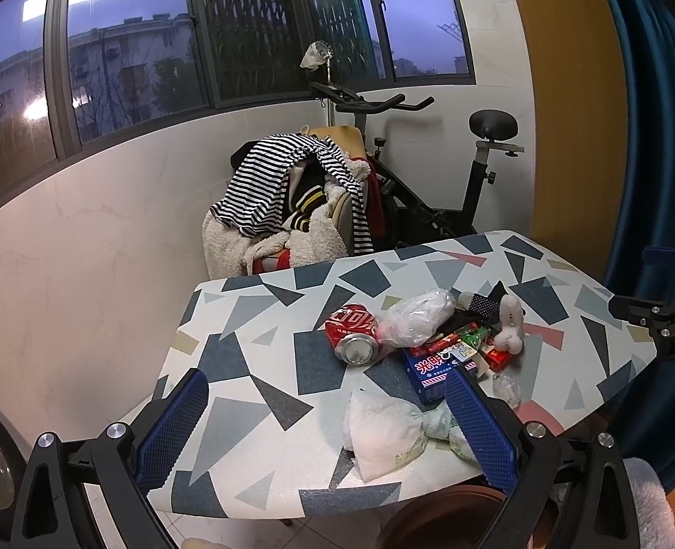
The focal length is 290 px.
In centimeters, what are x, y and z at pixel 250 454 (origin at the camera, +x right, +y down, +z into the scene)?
(-11.4, 23.9, 32.5)

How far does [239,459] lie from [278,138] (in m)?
1.018

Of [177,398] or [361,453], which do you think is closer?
[177,398]

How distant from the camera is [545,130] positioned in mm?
581

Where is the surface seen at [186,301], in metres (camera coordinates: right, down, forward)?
(-0.650, 0.114, 1.142)

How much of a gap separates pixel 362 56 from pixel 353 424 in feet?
6.392

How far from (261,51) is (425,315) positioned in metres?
1.817

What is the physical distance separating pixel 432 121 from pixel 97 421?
2.091 meters

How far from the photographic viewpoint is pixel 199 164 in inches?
41.94

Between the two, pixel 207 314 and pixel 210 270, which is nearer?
pixel 207 314

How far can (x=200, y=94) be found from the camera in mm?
1128

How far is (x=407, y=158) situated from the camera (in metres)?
1.478

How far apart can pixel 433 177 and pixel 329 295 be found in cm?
111.4

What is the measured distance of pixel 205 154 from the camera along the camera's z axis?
3.533ft

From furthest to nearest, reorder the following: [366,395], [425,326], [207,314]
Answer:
[207,314] > [425,326] > [366,395]

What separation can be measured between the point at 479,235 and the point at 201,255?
107.1cm

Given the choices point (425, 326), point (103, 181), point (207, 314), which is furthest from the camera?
point (103, 181)

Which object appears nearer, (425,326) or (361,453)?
(361,453)

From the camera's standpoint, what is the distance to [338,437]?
339 millimetres

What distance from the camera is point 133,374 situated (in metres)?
0.951

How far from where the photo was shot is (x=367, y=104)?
102.0cm

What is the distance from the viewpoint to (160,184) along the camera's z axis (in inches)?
37.26

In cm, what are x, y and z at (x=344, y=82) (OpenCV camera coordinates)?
(5.9, -123.6, 159.5)
